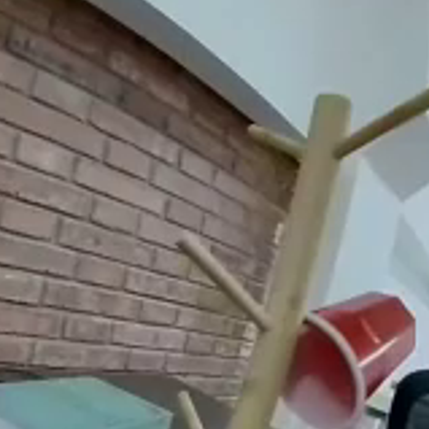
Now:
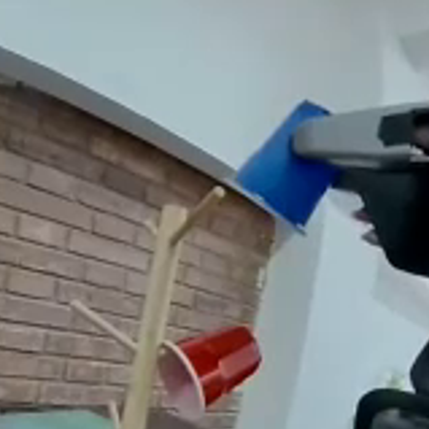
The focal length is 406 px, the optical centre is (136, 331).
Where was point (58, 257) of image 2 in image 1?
[62, 189]
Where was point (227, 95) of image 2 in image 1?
[268, 25]
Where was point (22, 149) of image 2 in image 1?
[27, 54]
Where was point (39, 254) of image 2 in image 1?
[39, 184]
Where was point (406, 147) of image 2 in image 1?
moved
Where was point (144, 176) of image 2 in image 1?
[166, 102]
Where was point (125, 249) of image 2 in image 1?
[140, 187]
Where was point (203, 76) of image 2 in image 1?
out of view
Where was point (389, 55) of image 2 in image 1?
out of view
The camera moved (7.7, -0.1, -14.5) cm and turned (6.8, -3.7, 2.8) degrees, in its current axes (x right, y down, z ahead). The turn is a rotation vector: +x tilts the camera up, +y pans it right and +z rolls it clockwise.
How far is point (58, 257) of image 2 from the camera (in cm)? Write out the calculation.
Same point in image 1: (62, 189)
Lens distortion: too large to triangulate
Estimated depth ≈ 89.7 cm
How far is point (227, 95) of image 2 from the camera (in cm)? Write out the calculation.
Same point in image 1: (268, 25)
Lens distortion: too large to triangulate
Estimated depth ≈ 94.1 cm
